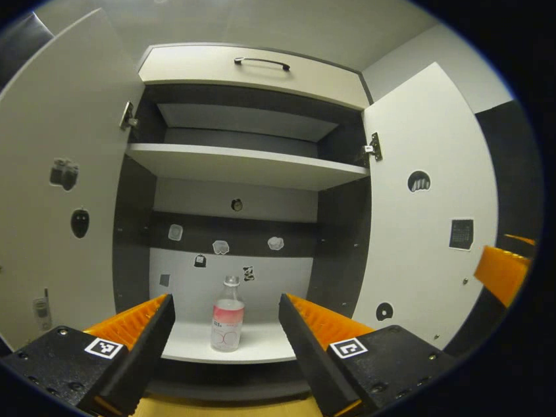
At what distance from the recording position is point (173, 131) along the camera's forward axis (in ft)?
1.71

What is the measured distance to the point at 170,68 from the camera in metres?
0.29

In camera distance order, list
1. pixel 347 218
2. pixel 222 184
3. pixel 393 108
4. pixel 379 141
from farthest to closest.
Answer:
1. pixel 222 184
2. pixel 347 218
3. pixel 379 141
4. pixel 393 108

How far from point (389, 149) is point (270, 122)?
31.0cm

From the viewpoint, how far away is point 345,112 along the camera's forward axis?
41.5 cm

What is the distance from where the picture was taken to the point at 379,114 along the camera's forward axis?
0.34m

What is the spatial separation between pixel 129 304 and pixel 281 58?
0.70 metres

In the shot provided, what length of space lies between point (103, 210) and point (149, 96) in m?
0.30

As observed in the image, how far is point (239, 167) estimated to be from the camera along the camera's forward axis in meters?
0.41

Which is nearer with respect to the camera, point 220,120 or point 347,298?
point 347,298

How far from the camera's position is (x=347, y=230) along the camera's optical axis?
18.23 inches

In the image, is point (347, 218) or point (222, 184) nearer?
point (347, 218)

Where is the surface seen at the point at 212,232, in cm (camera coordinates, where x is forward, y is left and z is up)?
(54.0, 17.4, -7.4)

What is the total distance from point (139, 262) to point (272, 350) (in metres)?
0.39

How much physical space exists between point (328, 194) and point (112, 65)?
22.84 inches

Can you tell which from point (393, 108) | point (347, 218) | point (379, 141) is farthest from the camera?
point (347, 218)

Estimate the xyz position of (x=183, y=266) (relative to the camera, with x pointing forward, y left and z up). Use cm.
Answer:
(51.5, 25.1, -18.6)

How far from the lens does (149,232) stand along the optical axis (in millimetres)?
477

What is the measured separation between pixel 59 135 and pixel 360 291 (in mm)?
528

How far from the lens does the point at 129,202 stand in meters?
0.34

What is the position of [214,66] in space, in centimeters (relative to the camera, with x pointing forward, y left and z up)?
(31.1, 10.4, 32.0)

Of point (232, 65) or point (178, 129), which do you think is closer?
point (232, 65)

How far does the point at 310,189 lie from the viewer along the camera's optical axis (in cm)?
60.8
